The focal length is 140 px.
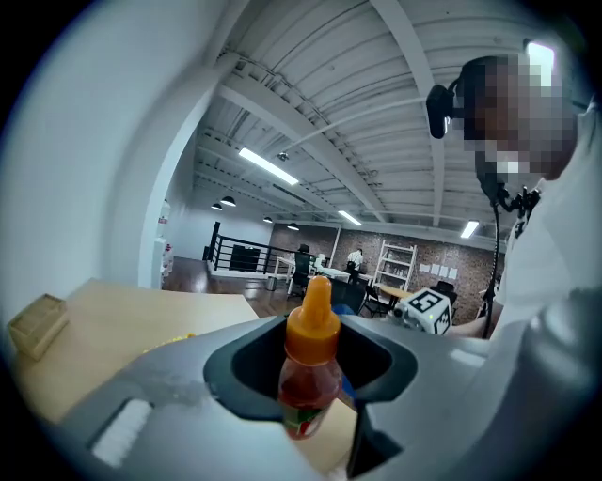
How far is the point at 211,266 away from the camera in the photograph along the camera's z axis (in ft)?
10.838

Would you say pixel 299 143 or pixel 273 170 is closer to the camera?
pixel 299 143

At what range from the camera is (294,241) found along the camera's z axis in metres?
5.272

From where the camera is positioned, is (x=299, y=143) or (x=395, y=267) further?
(x=395, y=267)

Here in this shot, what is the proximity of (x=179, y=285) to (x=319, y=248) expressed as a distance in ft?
14.071

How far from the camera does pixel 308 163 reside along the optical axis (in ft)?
8.850

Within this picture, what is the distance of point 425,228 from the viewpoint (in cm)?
324.9

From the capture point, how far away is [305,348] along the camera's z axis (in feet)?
0.243

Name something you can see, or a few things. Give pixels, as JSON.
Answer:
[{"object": "bottle", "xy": [309, 374]}]

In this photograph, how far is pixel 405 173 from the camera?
206.0cm

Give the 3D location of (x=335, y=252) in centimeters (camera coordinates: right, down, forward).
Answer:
(112.5, 36.8, 505.3)

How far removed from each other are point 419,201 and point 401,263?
1.821 meters

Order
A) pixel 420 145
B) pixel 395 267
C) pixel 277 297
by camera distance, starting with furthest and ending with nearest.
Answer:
pixel 395 267 > pixel 277 297 > pixel 420 145

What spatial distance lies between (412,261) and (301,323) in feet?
14.882

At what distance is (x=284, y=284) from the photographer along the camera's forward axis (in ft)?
12.559

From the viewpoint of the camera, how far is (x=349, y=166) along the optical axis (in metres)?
2.314

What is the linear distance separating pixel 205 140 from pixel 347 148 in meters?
2.838

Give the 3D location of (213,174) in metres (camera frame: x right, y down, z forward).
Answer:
(-2.766, -2.090, 3.691)
